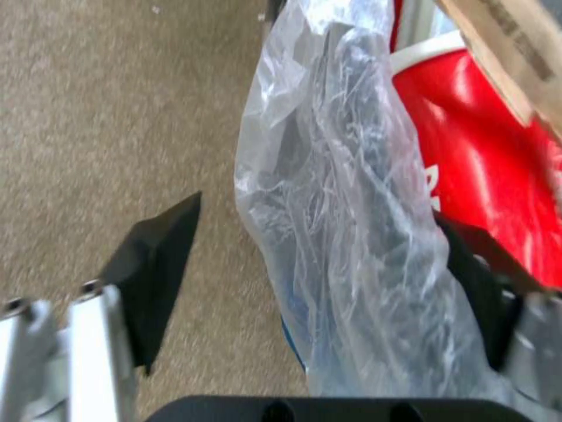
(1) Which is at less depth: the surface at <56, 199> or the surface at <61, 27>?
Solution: The surface at <56, 199>.
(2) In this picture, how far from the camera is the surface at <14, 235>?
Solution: Around 0.251 m.
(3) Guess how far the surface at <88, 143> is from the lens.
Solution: Around 0.294 m.
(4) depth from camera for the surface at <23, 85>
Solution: Around 0.283 m.
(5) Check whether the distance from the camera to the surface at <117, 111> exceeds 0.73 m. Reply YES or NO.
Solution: NO.
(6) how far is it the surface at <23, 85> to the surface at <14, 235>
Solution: Around 0.117 m.
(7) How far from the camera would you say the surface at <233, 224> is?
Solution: Around 0.332 m.
